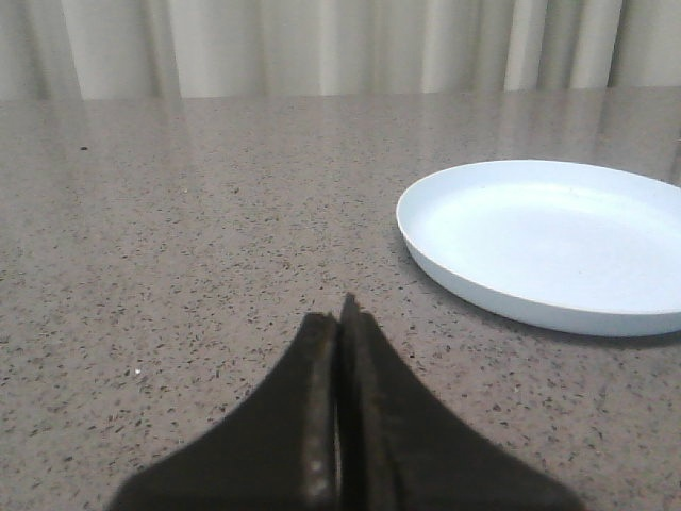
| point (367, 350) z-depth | 94 millimeters |
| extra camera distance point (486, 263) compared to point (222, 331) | 49 millimeters |
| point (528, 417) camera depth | 193 millimeters |
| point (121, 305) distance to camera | 262 millimeters |
